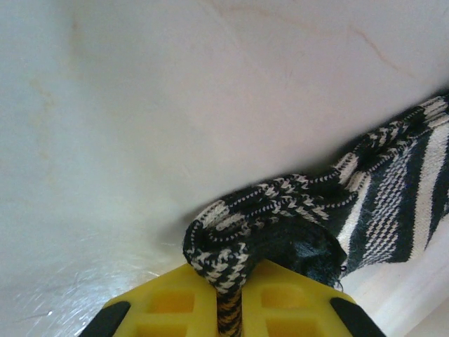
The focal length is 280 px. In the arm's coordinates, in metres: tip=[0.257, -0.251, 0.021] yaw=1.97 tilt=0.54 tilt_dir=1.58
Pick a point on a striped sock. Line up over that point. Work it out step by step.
Striped sock: pixel (280, 218)
Where the gripper would land: (227, 268)
Offset right in the picture ~ 0.014 m
Offset up in the picture ~ 0.025 m
Picture right, in the arm's axes = (cos(yaw), sin(yaw)) = (cos(1.97), sin(1.97)) = (-0.389, 0.921)
Picture up, in the arm's axes = (-sin(yaw), cos(yaw)) = (-0.921, -0.389)
Move = offset right * picture right + offset up * picture up = 0.014 * (-0.389, 0.921) + 0.025 * (-0.921, -0.389) = (-0.028, 0.003) m
Goal = tip + move = (0.257, -0.251) + (-0.028, 0.003) = (0.229, -0.248) m
Distance to move = sqrt((-0.028)**2 + 0.003**2) = 0.028 m
Lined up to begin with (within 0.02 m)? 0.028 >= 0.02, so no
